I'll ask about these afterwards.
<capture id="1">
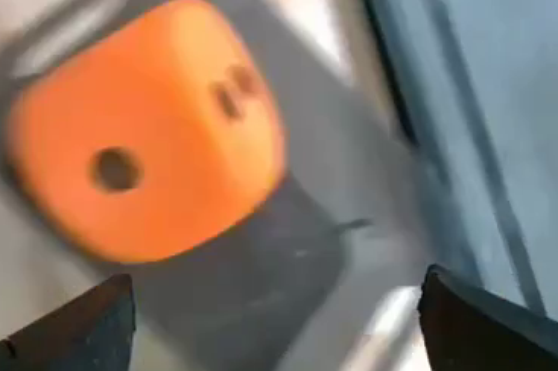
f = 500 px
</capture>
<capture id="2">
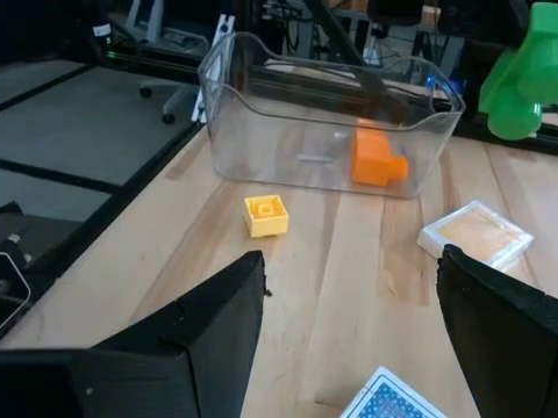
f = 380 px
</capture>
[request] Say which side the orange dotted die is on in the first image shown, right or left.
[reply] left
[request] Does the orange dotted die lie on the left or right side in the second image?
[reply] right
